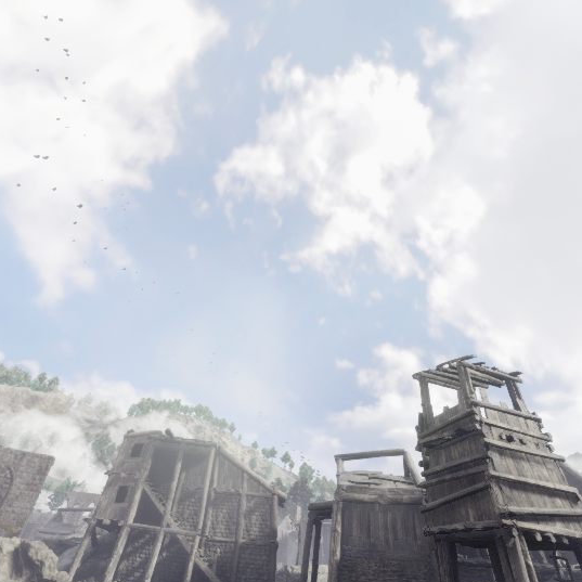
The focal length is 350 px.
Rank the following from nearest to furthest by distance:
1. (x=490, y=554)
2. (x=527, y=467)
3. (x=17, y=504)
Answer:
(x=527, y=467) < (x=490, y=554) < (x=17, y=504)

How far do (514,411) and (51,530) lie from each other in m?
57.4

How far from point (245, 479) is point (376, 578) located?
12.3m

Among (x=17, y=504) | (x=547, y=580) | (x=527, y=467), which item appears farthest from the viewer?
(x=17, y=504)

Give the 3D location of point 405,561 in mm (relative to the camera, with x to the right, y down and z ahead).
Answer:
(5851, 13898, 18173)

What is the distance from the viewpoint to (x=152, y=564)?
22112 mm

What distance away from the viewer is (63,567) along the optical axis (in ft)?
74.4

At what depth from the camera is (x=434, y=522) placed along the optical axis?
13.2m

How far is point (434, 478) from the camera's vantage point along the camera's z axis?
547 inches

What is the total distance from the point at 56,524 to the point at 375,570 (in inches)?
1926

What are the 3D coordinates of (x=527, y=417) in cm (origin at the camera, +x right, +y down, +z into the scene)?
(913, 498, 1360)

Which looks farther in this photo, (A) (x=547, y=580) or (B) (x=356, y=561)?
(B) (x=356, y=561)

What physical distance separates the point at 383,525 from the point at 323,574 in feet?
54.1

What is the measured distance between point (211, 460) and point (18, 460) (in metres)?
19.1

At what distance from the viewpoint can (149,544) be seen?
80.5 feet

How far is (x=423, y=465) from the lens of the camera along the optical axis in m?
14.5

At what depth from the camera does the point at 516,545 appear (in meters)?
10.4

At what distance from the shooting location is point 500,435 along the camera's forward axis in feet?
41.2

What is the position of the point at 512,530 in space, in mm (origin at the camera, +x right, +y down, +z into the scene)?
(6471, 7069, 10417)

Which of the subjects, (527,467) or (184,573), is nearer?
(527,467)

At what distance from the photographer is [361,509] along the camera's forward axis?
65.6 ft

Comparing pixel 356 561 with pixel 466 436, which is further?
pixel 356 561

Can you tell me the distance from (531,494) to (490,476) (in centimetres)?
170
